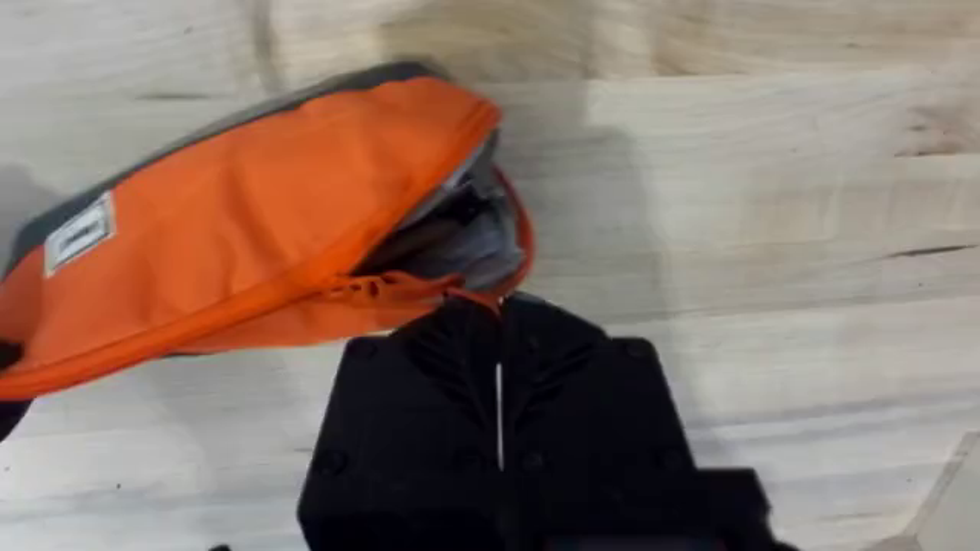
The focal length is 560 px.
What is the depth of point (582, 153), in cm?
27.5
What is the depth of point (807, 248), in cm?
31.4
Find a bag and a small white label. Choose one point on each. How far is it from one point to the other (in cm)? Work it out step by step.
Bag: pixel (294, 231), depth ~ 20.4 cm
Small white label: pixel (86, 230), depth ~ 22.2 cm
Gap across the image ~ 9.0 cm
Depth gap = 22.2 - 20.4 = 1.8 cm
Distance = sqrt(gap across the image**2 + depth gap**2) = sqrt(9.0**2 + 1.8**2) = 9.2 cm
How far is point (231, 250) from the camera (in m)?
0.200
